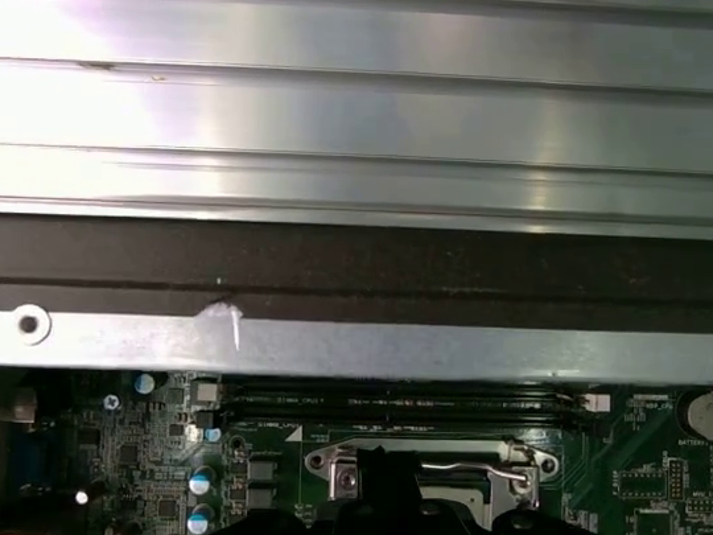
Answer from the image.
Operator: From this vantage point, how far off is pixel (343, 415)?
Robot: 20.9 cm.
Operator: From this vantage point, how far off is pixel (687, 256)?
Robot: 6.6 cm.
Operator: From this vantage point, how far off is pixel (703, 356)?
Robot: 6.6 cm.
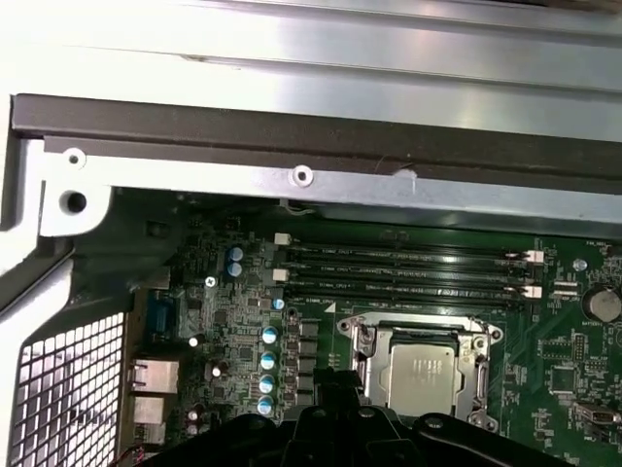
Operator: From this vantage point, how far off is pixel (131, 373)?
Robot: 19.8 cm.
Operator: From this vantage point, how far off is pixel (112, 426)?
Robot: 18.7 cm.
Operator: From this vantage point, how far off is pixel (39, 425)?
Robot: 13.1 cm.
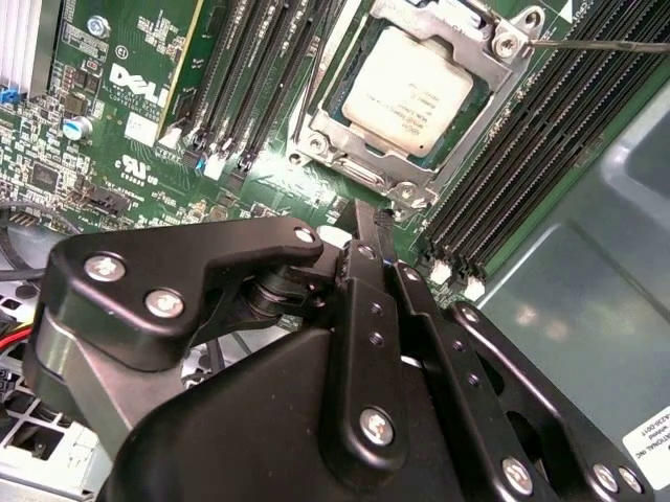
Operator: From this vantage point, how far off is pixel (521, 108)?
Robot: 17.2 cm.
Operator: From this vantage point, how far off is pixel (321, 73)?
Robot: 16.8 cm.
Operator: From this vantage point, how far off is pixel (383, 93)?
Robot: 16.6 cm.
